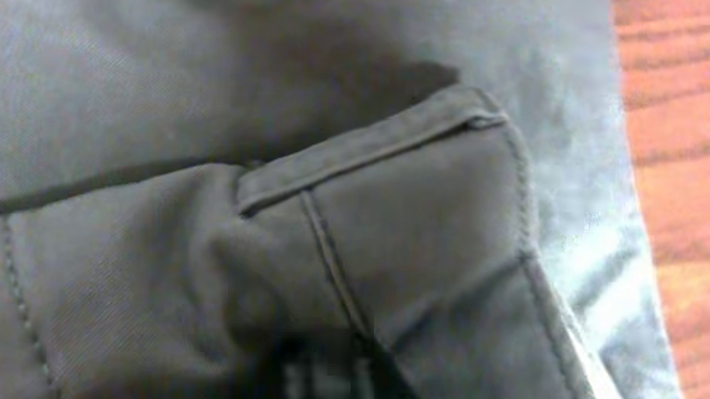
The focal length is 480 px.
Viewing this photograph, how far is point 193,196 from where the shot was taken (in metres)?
0.105

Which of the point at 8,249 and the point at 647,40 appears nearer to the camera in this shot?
the point at 8,249

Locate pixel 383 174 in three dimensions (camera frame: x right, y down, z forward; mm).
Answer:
(6, -6, 110)

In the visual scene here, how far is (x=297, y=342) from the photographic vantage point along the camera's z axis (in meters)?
0.104

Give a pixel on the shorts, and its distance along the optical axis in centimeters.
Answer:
[300,151], 11.5 centimeters

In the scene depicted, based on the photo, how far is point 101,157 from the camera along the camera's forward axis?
0.344ft

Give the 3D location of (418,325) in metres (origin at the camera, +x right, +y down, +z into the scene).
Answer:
(0.014, 0.028, 0.108)

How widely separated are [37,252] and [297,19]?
0.261ft

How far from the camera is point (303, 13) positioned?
0.385ft

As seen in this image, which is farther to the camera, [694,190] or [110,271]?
[694,190]

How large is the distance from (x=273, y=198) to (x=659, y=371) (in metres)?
0.111

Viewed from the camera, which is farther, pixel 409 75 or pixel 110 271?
pixel 409 75

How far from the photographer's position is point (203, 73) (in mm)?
112

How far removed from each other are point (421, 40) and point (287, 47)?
3.5 cm

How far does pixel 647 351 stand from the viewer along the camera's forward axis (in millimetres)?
128

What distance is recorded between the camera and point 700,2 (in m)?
0.146

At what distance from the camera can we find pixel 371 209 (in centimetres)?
10.8

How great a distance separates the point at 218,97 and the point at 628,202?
0.367 ft
